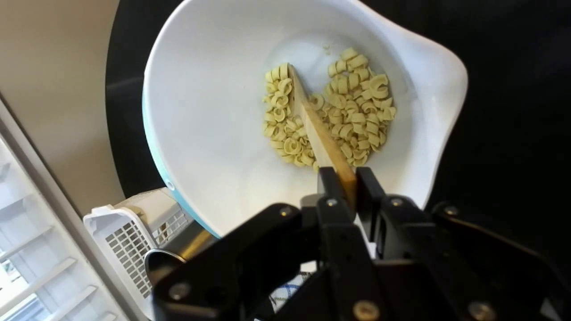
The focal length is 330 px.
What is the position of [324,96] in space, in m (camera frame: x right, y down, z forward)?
(0.046, -0.080, 0.406)

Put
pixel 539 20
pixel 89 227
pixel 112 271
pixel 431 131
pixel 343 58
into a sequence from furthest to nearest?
1. pixel 112 271
2. pixel 89 227
3. pixel 343 58
4. pixel 539 20
5. pixel 431 131

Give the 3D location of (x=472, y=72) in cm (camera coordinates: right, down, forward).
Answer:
(18.7, -9.0, 33.3)

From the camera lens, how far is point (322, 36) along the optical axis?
0.373 metres

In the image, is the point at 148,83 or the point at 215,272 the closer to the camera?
the point at 215,272

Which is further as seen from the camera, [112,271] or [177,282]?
[112,271]

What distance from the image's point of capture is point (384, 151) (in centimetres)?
37.7

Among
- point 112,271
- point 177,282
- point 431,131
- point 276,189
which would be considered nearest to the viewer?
point 177,282

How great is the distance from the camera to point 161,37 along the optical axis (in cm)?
29.1

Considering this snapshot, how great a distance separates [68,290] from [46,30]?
0.588 m

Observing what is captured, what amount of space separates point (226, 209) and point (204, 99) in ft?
0.421

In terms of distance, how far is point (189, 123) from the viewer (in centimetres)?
36.3

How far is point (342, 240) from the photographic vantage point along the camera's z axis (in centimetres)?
9.9

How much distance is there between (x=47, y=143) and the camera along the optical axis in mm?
706

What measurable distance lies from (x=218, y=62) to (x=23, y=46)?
1.992 feet

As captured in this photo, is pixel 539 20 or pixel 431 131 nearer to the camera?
pixel 431 131

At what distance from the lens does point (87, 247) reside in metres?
0.716

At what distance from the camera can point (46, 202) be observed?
2.214 ft

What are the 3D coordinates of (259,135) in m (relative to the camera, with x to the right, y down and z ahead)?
(-0.038, -0.034, 0.436)

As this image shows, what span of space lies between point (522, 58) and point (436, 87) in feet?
0.513

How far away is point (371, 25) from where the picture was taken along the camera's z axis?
0.225 m

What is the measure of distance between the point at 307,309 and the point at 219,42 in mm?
309

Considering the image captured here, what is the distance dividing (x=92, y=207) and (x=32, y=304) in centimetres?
28.1
